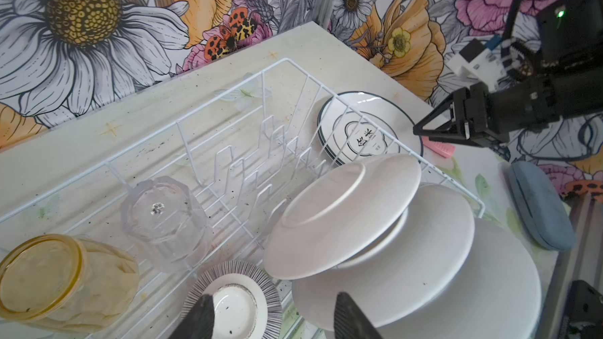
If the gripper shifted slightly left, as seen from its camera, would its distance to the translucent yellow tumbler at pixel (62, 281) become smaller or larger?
smaller
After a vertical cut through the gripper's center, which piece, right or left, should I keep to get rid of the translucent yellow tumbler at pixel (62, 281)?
right
